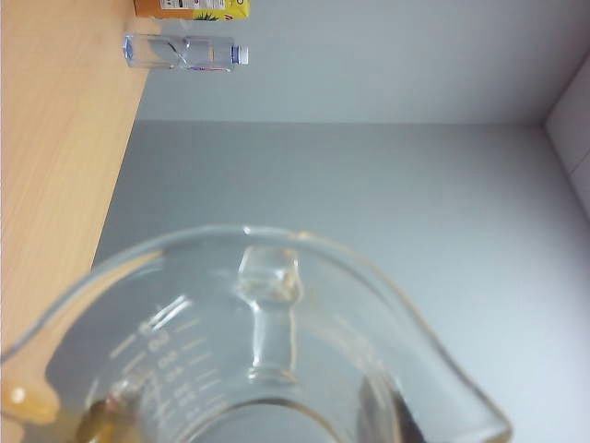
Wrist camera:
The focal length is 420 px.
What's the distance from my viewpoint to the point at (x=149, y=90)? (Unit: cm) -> About 205.4 cm.
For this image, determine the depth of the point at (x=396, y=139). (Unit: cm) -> About 210.9 cm.
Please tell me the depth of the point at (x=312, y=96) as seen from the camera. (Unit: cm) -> About 206.2 cm.
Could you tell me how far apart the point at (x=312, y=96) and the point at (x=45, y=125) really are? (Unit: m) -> About 1.654 m.
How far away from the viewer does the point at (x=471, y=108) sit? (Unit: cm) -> About 208.2 cm.
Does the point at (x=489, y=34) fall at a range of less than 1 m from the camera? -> No.
